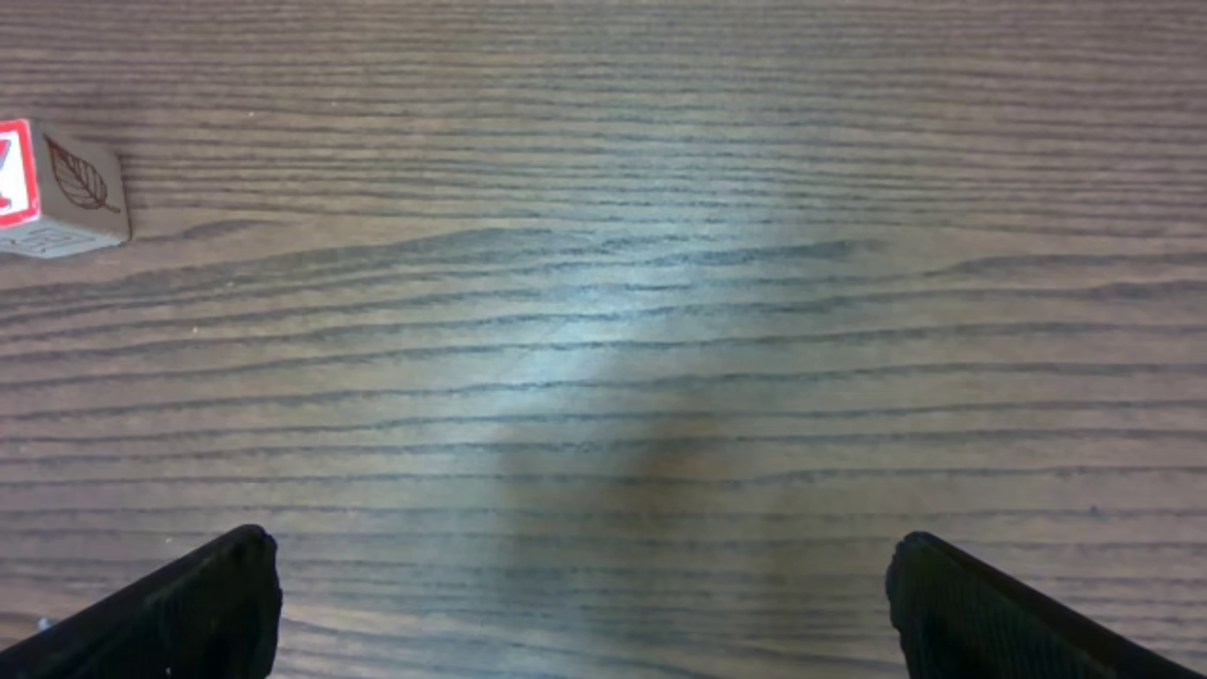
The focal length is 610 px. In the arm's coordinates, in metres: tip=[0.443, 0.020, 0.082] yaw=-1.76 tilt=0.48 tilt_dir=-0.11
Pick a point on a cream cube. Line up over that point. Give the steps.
Cream cube: pixel (65, 217)
Spot straight below the gripper: (611, 468)
Gap right in the image ~ -0.157 m
Gap up in the image ~ 0.073 m
Image right, in the arm's axes = (cos(yaw), sin(yaw)) = (cos(-1.76), sin(-1.76)) = (-0.188, -0.982)
Image up, in the arm's axes = (-sin(yaw), cos(yaw)) = (0.982, -0.188)
Move = gap right * image right + gap up * image up = -0.157 * (-0.188, -0.982) + 0.073 * (0.982, -0.188) = (0.101, 0.140) m
Target = tip + move = (0.443, 0.020) + (0.101, 0.140) = (0.544, 0.160) m
Distance to move = sqrt(0.101**2 + 0.140**2) = 0.173 m
Lined up already (within 0.02 m)? 0.173 >= 0.02, so no
